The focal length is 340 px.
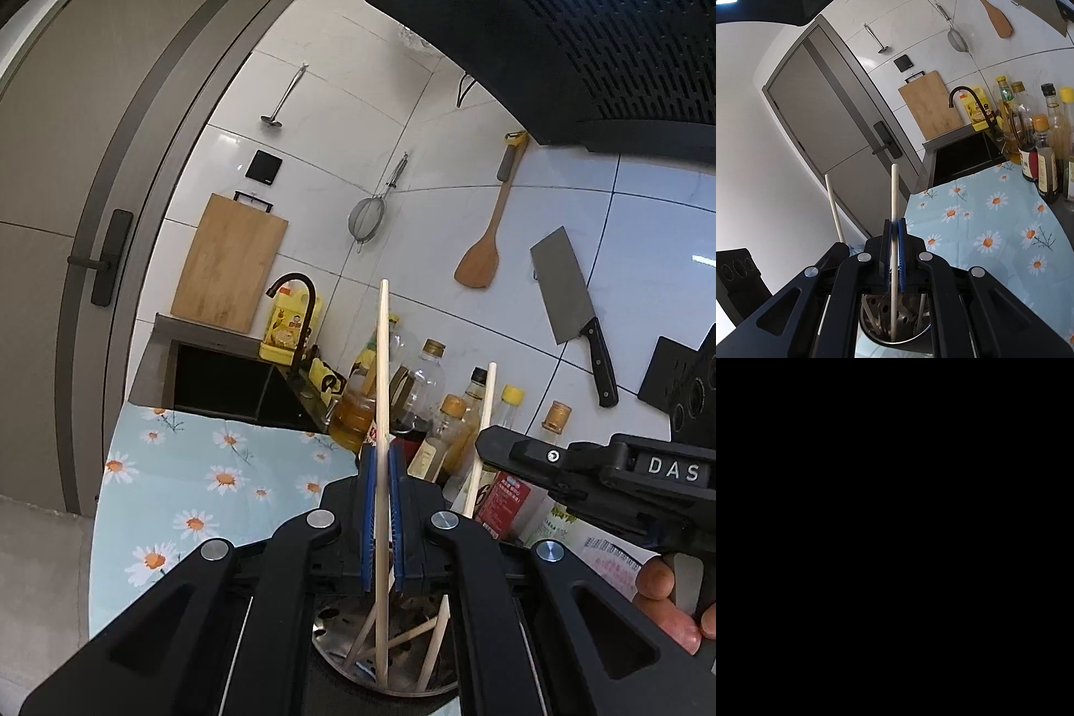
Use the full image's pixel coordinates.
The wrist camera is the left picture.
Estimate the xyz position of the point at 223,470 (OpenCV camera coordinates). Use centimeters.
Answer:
(-19.3, 15.8, 43.8)

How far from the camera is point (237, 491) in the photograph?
40.7 cm

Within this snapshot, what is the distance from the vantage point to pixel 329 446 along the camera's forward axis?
639 millimetres

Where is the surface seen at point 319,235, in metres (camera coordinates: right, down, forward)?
(-0.126, -0.391, 1.030)

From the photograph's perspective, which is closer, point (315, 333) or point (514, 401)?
point (514, 401)

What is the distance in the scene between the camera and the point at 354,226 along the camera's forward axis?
95.9cm

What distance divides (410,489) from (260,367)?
960 mm

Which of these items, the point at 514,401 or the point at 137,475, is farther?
the point at 514,401

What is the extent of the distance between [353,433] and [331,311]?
562mm

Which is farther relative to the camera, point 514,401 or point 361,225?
point 361,225

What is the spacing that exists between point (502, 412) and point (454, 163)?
643mm

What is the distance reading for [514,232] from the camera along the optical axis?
555mm

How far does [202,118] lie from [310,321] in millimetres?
735

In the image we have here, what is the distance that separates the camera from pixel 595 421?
0.38 m

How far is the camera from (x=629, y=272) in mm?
363

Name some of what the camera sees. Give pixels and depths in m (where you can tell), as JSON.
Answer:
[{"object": "cutting board", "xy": [228, 264], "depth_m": 0.923}, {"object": "perforated steel utensil holder", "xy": [338, 650]}, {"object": "pale wooden chopstick", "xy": [382, 353]}]

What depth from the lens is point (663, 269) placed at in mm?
314

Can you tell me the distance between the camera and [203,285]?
906mm
